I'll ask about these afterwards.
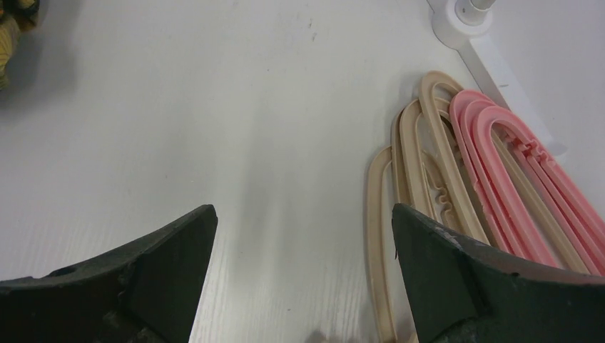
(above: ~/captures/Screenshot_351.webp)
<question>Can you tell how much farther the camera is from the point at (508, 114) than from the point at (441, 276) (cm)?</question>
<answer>21.6</answer>
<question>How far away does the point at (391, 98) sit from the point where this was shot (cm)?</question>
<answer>32.3</answer>
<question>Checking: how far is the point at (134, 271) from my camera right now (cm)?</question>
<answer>8.0</answer>
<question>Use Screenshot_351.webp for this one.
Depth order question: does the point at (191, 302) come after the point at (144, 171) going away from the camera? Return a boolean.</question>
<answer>false</answer>
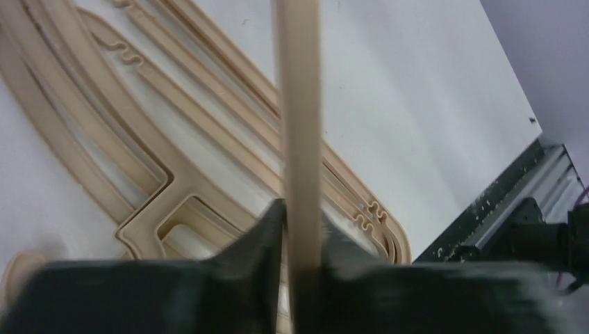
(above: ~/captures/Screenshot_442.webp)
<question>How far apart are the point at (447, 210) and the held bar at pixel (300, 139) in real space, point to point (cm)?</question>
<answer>36.5</answer>
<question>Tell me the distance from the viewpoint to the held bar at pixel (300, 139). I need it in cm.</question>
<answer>7.8</answer>
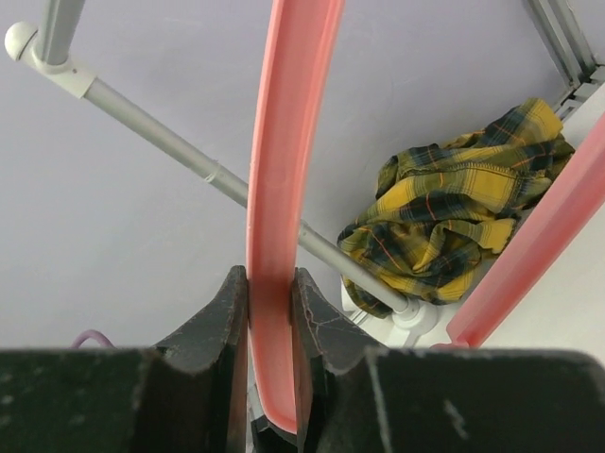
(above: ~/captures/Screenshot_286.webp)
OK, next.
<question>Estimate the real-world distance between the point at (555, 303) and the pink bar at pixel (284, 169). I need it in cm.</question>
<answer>48.1</answer>
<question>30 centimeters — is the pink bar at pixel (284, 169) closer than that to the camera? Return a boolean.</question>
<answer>true</answer>
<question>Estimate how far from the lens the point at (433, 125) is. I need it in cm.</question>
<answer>62.7</answer>
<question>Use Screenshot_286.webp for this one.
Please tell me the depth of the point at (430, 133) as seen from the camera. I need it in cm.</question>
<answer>63.2</answer>
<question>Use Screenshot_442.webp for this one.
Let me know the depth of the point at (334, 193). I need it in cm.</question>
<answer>29.5</answer>
